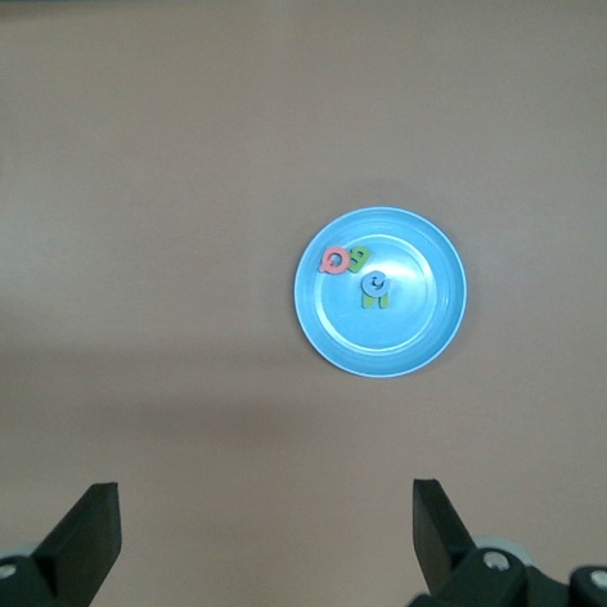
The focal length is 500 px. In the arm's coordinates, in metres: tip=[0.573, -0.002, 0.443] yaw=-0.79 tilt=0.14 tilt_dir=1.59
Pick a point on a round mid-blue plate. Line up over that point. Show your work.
Round mid-blue plate: pixel (380, 292)
Going straight down, the gripper lands at: (322, 351)
Gap right in the image ≈ 0.068 m
Gap up in the image ≈ 0.068 m
Image right, in the arm's axes = (cos(yaw), sin(yaw)) = (cos(-0.79), sin(-0.79)) = (0.704, -0.710)
Image up, in the arm's axes = (-sin(yaw), cos(yaw)) = (0.710, 0.704)
Move = gap right × image right + gap up × image up = 0.068 × (0.704, -0.710) + 0.068 × (0.710, 0.704) = (0.096, 0.000) m
New position = tip + move = (0.573, -0.002) + (0.096, 0.000) = (0.669, -0.002) m
Distance to move = √(0.096² + 0.000²) = 0.096 m
Already lined up (within 0.02 m)? 0.096 ≥ 0.02, so no
